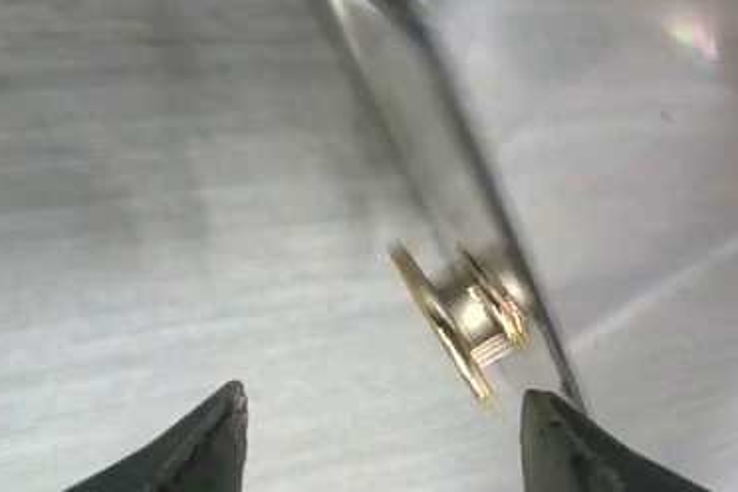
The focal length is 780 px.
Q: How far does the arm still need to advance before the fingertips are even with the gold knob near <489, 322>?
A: Approximately 0.8 in
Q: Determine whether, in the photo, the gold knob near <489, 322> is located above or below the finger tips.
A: Above
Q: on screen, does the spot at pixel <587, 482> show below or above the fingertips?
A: Below
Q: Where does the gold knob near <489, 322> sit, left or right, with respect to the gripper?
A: Right
